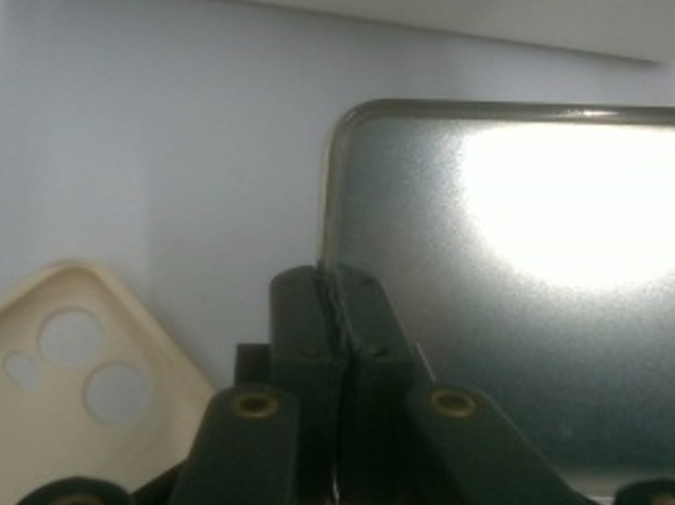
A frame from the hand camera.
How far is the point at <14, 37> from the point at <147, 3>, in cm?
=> about 5.1 cm
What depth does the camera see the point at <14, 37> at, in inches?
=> about 7.4 in
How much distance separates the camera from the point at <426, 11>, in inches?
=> about 9.3 in
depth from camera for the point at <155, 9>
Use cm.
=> about 21.3 cm
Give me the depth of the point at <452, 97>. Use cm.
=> about 24.1 cm
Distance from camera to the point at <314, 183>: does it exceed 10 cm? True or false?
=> true
